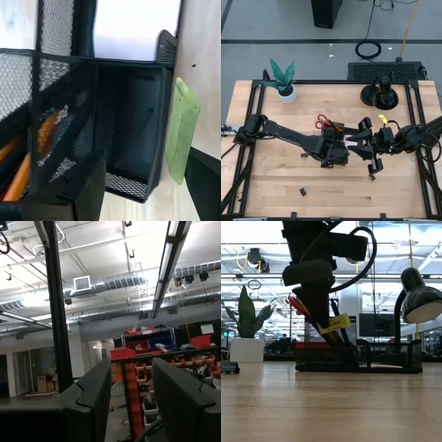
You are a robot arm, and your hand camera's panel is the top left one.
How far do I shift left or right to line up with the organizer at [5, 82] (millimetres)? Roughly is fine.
left 79 millimeters

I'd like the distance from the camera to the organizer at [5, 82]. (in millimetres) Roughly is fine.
121 millimeters

